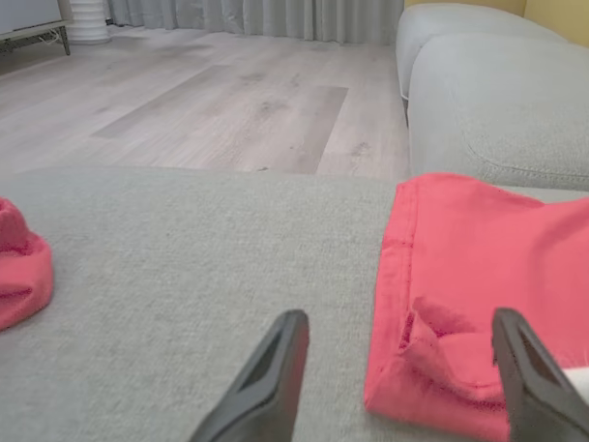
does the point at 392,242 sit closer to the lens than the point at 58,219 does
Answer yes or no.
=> Yes.
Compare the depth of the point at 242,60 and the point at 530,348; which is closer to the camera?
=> point at 530,348
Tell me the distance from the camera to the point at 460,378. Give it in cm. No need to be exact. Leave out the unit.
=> 16
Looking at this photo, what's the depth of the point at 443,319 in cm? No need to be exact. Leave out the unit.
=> 19
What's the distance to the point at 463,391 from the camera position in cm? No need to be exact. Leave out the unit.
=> 15
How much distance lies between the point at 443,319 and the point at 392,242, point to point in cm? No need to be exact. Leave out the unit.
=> 8
